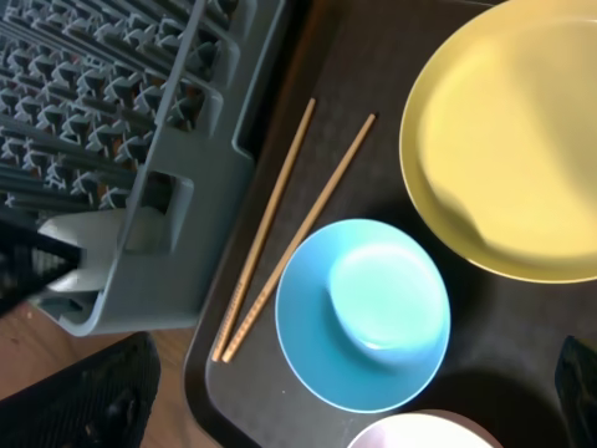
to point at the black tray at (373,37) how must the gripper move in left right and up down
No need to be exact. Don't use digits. right by two centimetres; up by seven centimetres
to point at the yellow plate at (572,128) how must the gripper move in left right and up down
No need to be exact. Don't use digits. right by fourteen centimetres; up by two centimetres
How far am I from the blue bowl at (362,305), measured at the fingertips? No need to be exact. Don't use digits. twenty-one centimetres
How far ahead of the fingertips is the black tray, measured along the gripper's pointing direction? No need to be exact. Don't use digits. twenty-nine centimetres
